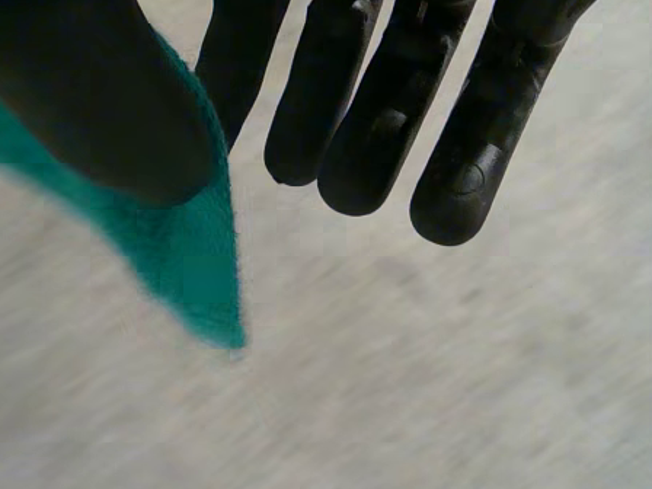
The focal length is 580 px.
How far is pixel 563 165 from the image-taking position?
2.058 feet

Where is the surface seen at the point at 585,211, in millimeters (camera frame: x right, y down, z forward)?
(267, -34, 617)

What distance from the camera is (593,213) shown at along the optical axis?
0.618 metres

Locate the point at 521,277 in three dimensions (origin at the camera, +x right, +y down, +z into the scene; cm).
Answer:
(19.3, 3.2, 59.0)

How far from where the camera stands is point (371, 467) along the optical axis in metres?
0.528

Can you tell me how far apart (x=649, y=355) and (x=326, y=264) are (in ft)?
1.074

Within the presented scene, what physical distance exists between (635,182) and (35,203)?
0.619m

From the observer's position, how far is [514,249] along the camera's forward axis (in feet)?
1.957

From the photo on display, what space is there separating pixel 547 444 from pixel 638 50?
448mm

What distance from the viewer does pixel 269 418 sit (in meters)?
0.524

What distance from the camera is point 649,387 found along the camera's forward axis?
0.582 meters

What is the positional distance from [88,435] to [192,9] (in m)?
0.450

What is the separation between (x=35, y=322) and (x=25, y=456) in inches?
4.64

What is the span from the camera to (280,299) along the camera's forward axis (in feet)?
1.809

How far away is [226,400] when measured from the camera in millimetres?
522

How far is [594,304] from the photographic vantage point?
1.950 feet

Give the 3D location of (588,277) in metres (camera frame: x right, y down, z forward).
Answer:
(0.262, 0.032, 0.600)

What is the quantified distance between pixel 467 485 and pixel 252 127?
1.314 feet
